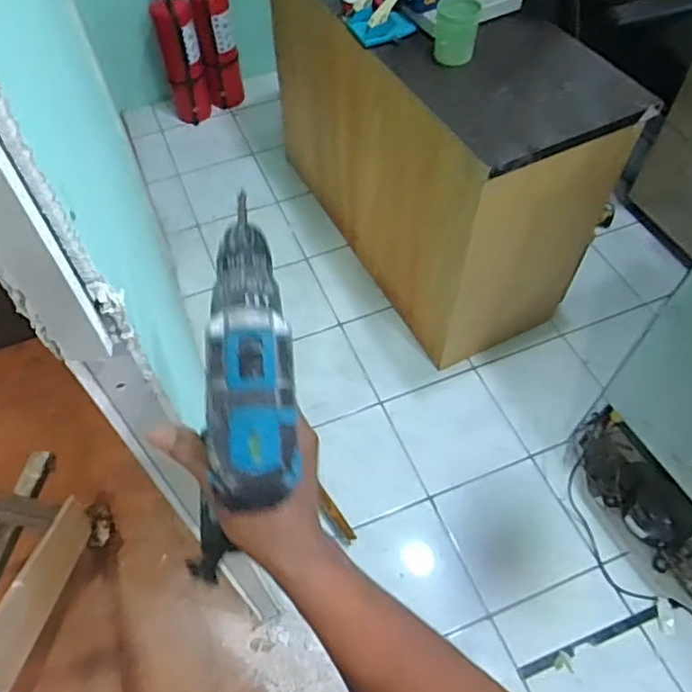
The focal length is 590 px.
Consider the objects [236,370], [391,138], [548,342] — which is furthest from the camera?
[548,342]

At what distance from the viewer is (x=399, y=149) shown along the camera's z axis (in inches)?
58.10

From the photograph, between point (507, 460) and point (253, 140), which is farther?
point (253, 140)

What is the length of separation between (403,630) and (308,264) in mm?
1694

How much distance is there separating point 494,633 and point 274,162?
178.1 cm

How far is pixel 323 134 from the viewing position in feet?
6.095

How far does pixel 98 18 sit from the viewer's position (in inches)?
95.84

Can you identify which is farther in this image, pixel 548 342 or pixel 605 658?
pixel 548 342

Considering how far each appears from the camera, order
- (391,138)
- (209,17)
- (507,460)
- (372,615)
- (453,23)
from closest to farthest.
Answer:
(372,615), (453,23), (391,138), (507,460), (209,17)

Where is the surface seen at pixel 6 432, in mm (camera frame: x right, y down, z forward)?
(-1002, 255, 1704)

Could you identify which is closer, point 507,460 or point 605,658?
point 605,658

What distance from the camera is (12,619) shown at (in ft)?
3.146

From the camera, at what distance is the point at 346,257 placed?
2046 millimetres

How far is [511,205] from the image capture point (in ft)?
4.243

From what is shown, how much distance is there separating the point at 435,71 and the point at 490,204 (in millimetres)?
359

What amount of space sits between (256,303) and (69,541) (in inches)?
44.13

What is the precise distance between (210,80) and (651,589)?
7.567ft

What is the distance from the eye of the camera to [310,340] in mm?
1822

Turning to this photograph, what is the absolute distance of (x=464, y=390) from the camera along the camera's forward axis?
1757mm

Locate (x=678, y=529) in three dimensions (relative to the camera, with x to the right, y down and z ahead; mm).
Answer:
(749, 414, 1382)

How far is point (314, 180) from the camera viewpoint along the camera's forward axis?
6.929 ft

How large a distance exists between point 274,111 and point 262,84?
148 millimetres

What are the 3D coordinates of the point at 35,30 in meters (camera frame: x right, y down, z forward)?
(-0.643, -0.654, 1.196)
